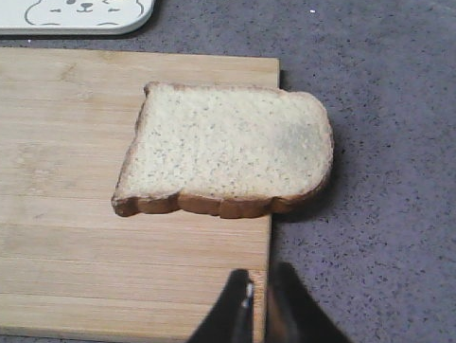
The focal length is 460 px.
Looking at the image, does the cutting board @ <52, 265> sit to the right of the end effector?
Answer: No.
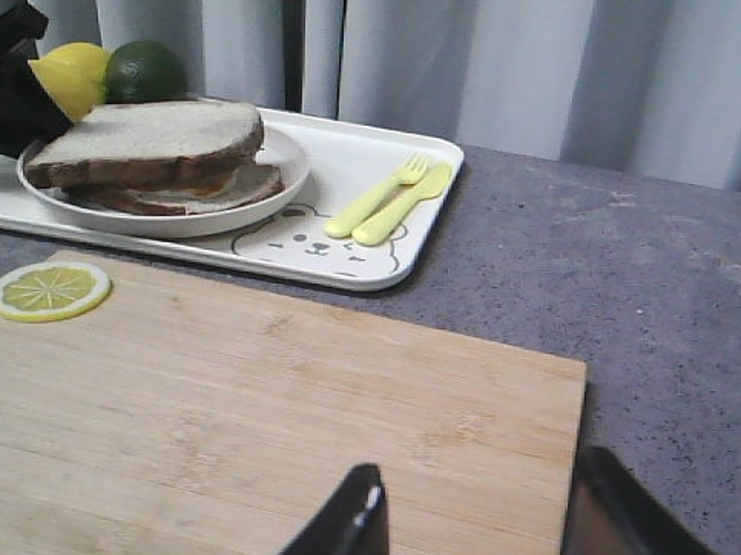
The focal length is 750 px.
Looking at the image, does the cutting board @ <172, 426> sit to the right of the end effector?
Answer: No.
